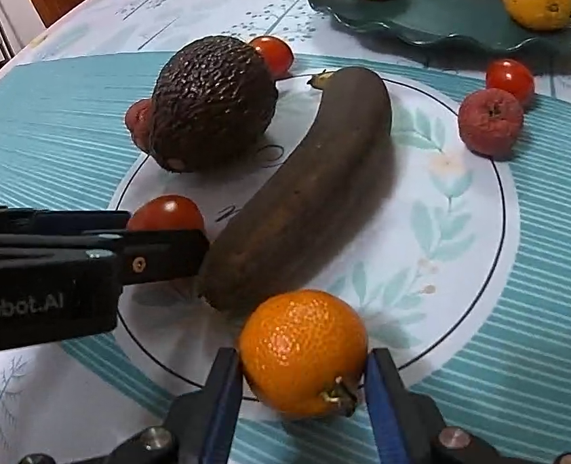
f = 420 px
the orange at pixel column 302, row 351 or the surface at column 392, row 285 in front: the orange at pixel column 302, row 351
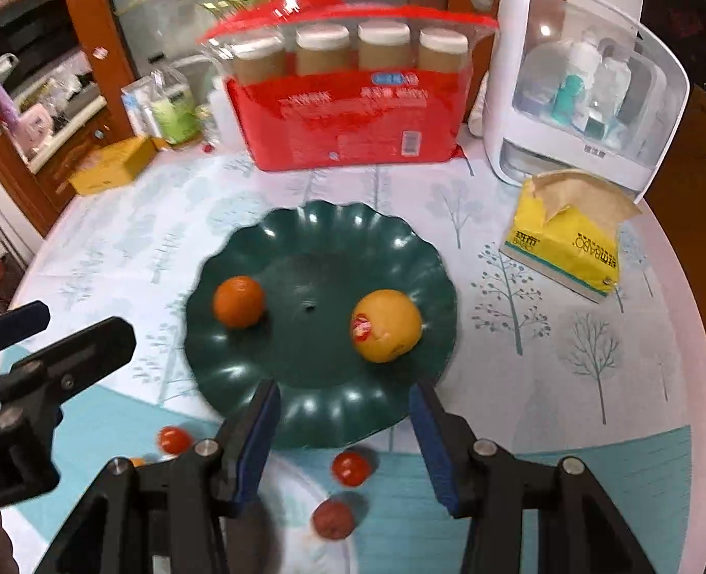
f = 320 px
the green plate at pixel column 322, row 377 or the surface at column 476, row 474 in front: the surface at column 476, row 474
